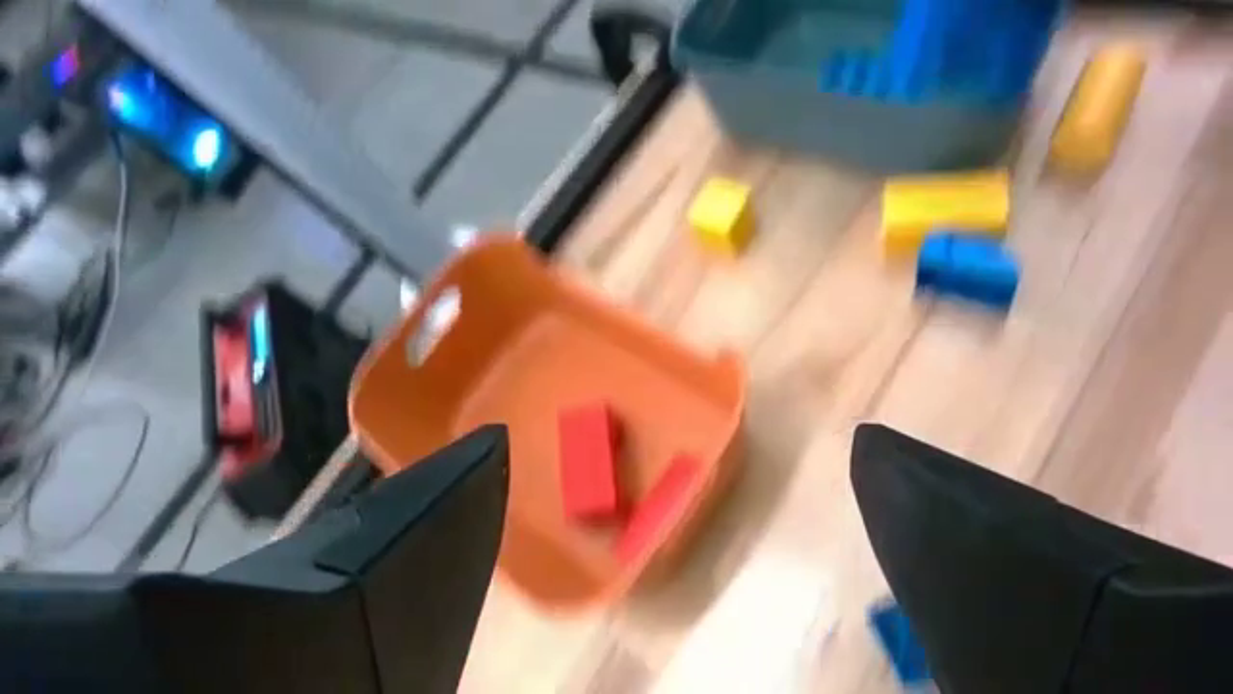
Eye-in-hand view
Prompt: How long is the red block seen at (588, 427) please?
Response: approximately 0.063 m

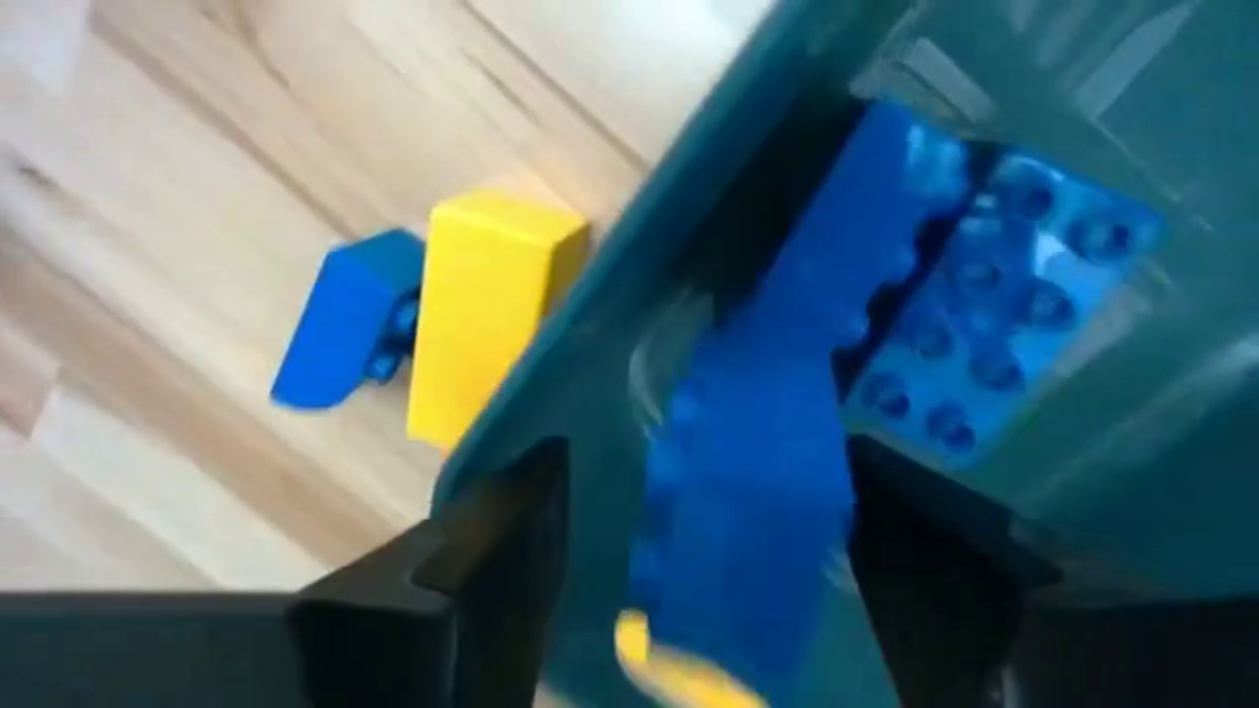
Prompt: How long is the blue block seen at (351, 343) please?
Response: approximately 0.051 m

